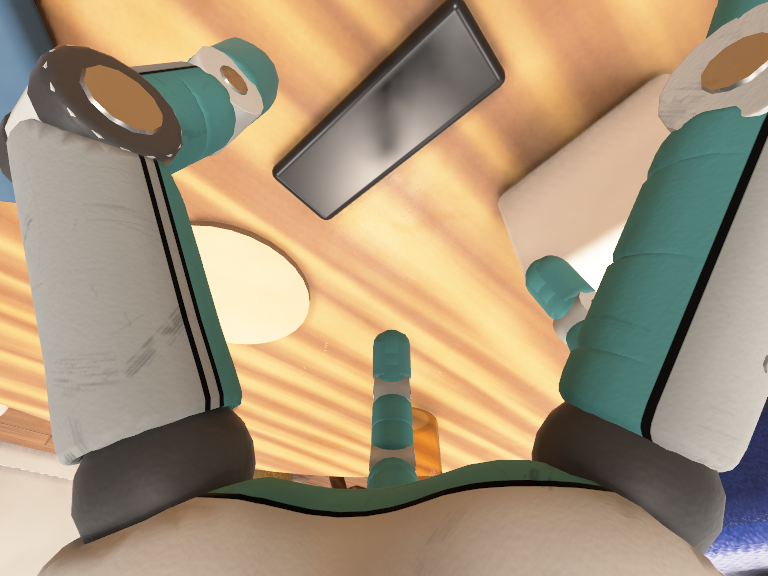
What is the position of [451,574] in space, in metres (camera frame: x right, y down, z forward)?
(0.005, 0.022, 0.030)

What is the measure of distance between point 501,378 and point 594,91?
296mm

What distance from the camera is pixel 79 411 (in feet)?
0.129

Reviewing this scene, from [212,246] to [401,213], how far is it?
14.0 cm

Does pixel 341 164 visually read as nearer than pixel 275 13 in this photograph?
No

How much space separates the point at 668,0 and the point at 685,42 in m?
0.025

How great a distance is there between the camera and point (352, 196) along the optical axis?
0.245 m

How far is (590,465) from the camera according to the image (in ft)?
0.132

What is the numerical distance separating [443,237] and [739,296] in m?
0.248

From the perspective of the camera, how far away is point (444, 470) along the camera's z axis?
2.033ft

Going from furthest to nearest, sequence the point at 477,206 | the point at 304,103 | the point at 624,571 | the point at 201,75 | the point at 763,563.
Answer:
the point at 763,563, the point at 477,206, the point at 304,103, the point at 201,75, the point at 624,571

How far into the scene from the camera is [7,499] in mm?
1678

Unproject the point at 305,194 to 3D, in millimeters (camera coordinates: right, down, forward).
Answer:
(-50, -60, 244)

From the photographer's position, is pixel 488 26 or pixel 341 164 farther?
pixel 341 164

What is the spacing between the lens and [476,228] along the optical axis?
27.7 centimetres

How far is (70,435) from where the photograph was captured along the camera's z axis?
39mm

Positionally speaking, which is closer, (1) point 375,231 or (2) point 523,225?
(2) point 523,225

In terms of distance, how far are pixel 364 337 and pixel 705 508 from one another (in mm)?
338

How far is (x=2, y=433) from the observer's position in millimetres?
1690

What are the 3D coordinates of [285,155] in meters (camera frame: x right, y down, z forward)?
(-0.060, -0.080, 0.231)

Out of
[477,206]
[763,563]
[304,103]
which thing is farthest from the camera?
[763,563]

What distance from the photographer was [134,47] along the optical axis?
0.646 feet

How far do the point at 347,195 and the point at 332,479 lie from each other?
50.97 inches
